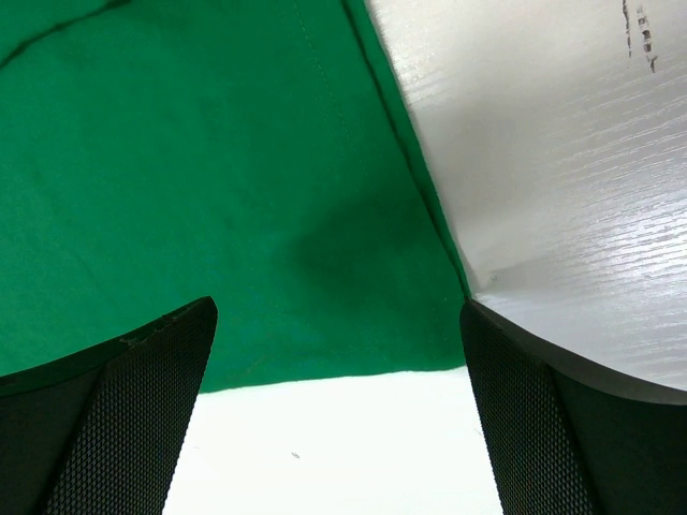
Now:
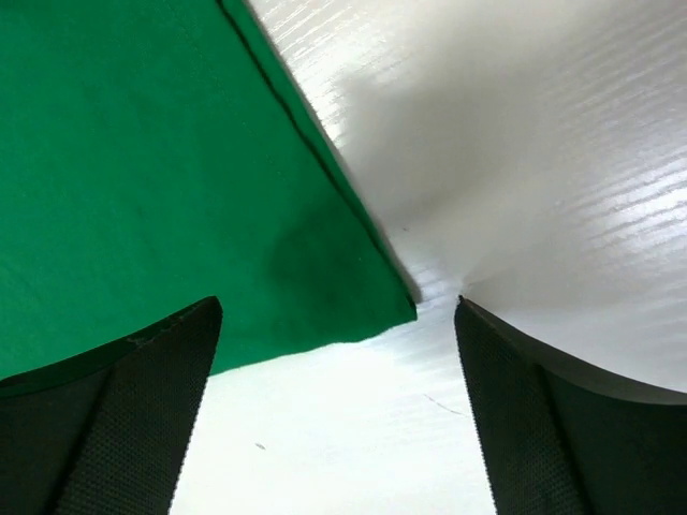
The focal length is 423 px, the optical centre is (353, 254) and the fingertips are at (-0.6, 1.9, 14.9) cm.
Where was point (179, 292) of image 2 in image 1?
[252, 303]
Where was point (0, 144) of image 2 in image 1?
[98, 138]
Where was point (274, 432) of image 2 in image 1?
[314, 444]
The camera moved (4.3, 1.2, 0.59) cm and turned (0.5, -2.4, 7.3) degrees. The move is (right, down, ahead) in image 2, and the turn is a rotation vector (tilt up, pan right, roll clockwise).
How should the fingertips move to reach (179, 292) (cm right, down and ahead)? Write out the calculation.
Match in image 1: (252, 303)
Lens distortion: small
Without the rotation = (252, 303) rotated by (-0.5, 2.4, -7.3) degrees = (278, 318)
Disparity in x = 278 - 179 = 99 px
Pixels from centre = 278 - 353 = -75 px
Depth = (focal length * move right - pixels from centre * move ahead) / disparity = (423 * 4.3 - (-75) * 0.59) / 99 = (1818.9 - (-44.25)) / 99 = 1863.15 / 99 = 18.8 cm
Right of the camera = (x - centre x) * depth / focal length = (179 - 353) * 18.8 / 423 = -7.7 cm
Down from the camera = (y - centre y) * depth / focal length = (292 - 254) * 18.8 / 423 = 1.7 cm
From the fingertips = (right, down, depth) - fingertips = (-7.7, 1.7, 18.8) - (-0.6, 1.9, 14.9) = (-7.1, -0.2, 3.9) cm
Between the fingers? no
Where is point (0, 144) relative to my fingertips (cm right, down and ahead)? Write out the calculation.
Match in image 1: (98, 138)
Lens distortion: small
Without the rotation = (98, 138) rotated by (-0.5, 2.4, -7.3) degrees = (110, 176)
Disparity in x = 110 - 0 = 110 px
Pixels from centre = 110 - 353 = -243 px
Depth = (focal length * move right - pixels from centre * move ahead) / disparity = (423 * 4.3 - (-243) * 0.59) / 110 = (1818.9 - (-143.37)) / 110 = 1962.27 / 110 = 17.8 cm
Right of the camera ~ -15.1 cm
Down from the camera ~ -4.7 cm
From the fingertips = (right, down, depth) - fingertips = (-15.1, -4.7, 17.8) - (-0.6, 1.9, 14.9) = (-14.5, -6.6, 2.9) cm
Between the fingers? no
